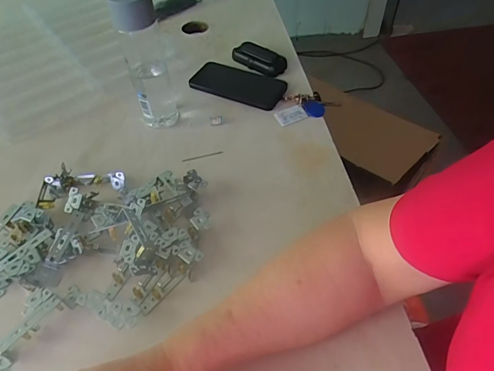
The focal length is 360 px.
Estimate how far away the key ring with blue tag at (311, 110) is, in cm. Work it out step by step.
Endpoints: (275, 118), (340, 103)
Actual size ≈ 10.8 cm
Size in the image = sqrt((340 - 275)^2 + (118 - 103)^2) = 67 px
Depth = focal length * actual size / size in the image = 360 * 10.8 / 67 = 58.0 cm
